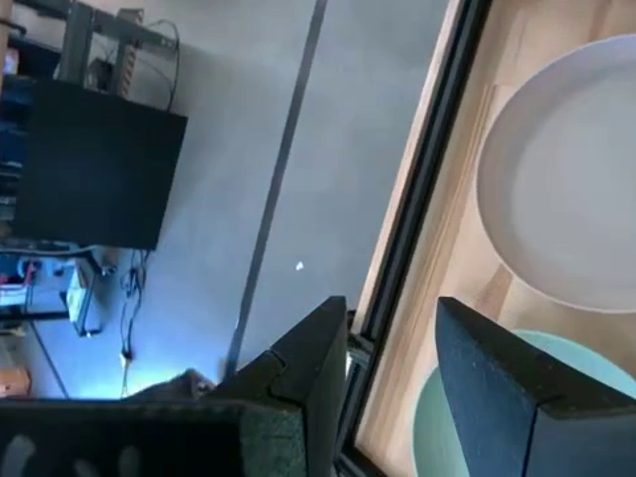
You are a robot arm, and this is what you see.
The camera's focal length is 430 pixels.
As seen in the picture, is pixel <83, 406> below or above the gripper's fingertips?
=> Pixel <83, 406> appears below the gripper's fingertips in the picture.
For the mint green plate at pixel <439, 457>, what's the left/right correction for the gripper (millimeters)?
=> The left/right gap between the gripper fingers and the mint green plate at pixel <439, 457> measures 58 mm right.
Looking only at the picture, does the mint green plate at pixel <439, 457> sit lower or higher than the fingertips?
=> The mint green plate at pixel <439, 457> is lower in the picture.
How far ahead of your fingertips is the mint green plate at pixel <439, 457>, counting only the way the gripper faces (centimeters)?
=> The mint green plate at pixel <439, 457> lies ahead of the gripper tips, along the gripper axis, by 18 cm.
